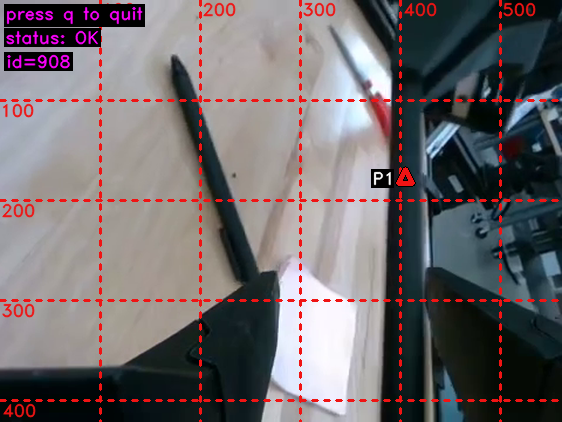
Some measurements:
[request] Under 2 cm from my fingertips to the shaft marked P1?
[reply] nope
